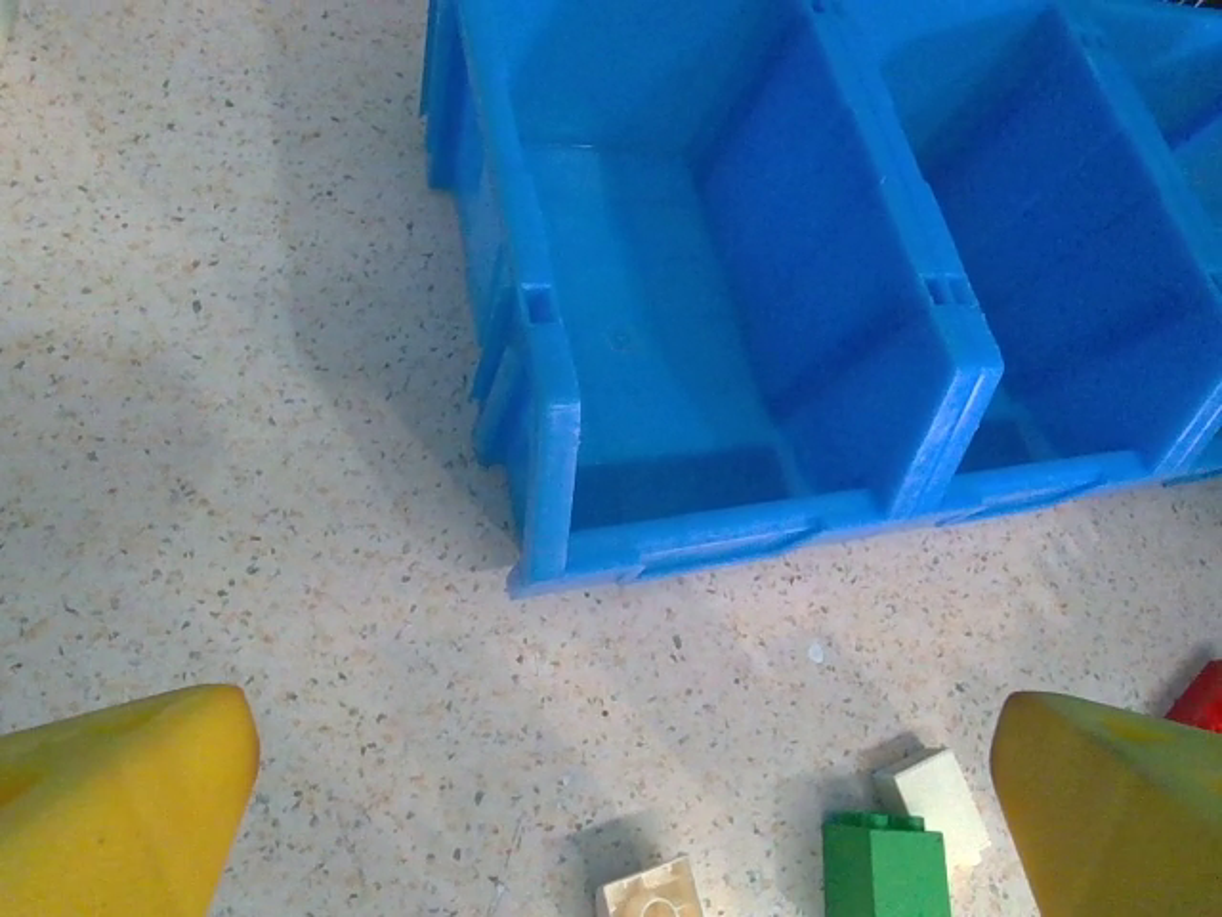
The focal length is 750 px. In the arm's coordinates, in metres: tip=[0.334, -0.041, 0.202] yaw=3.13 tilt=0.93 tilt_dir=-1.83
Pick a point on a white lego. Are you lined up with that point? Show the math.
White lego: at (927, 784)
Spot straight below the gripper: (452, 765)
Offset right in the picture ≈ 0.185 m
Offset up in the picture ≈ -0.005 m
Picture right, in the arm's axes = (cos(yaw), sin(yaw)) = (cos(3.13), sin(3.13)) = (-1.000, 0.012)
Picture up, in the arm's axes = (-sin(yaw), cos(yaw)) = (-0.012, -1.000)
Move = offset right * picture right + offset up * picture up = 0.185 * (-1.000, 0.012) + (-0.005) * (-0.012, -1.000) = (-0.185, 0.007) m
Goal = tip + move = (0.334, -0.041) + (-0.185, 0.007) = (0.149, -0.034) m
Length of the move = sqrt((-0.185)^2 + 0.007^2) = 0.185 m
Lined up (within 0.02 m)? 0.185 >= 0.02, so no
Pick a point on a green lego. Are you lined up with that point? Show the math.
Green lego: at (884, 864)
Spot straight below the gripper: (452, 765)
Offset right in the picture ≈ 0.151 m
Offset up in the picture ≈ -0.031 m
Picture right, in the arm's axes = (cos(yaw), sin(yaw)) = (cos(3.13), sin(3.13)) = (-1.000, 0.012)
Picture up, in the arm's axes = (-sin(yaw), cos(yaw)) = (-0.012, -1.000)
Move = offset right * picture right + offset up * picture up = 0.151 * (-1.000, 0.012) + (-0.031) * (-0.012, -1.000) = (-0.151, 0.033) m
Goal = tip + move = (0.334, -0.041) + (-0.151, 0.033) = (0.183, -0.008) m
Length of the move = sqrt((-0.151)^2 + 0.033^2) = 0.155 m
Lined up (within 0.02 m)? 0.155 >= 0.02, so no
